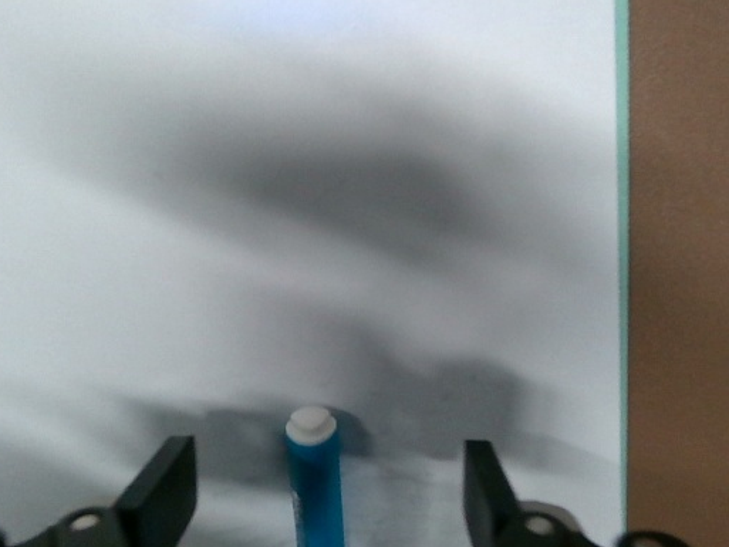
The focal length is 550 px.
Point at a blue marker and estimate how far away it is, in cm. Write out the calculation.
Position in the image: (317, 515)
Edges: (293, 504), (342, 501)
Span in the image = √((342 − 293)² + (504 − 501)²) = 49 px
True span ≈ 1.5 cm
Depth = focal length × true span / span in the image = 550 × 1.5 / 49 = 16.8 cm
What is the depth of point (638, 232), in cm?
15.4
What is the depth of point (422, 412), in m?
0.17
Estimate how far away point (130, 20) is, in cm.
14.3
